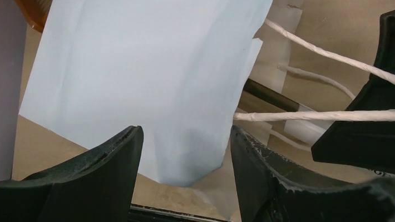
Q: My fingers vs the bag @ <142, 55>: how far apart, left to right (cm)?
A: Just about 4.4 cm to the left.
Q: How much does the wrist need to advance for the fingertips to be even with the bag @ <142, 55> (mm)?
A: 92 mm from the fingertips.
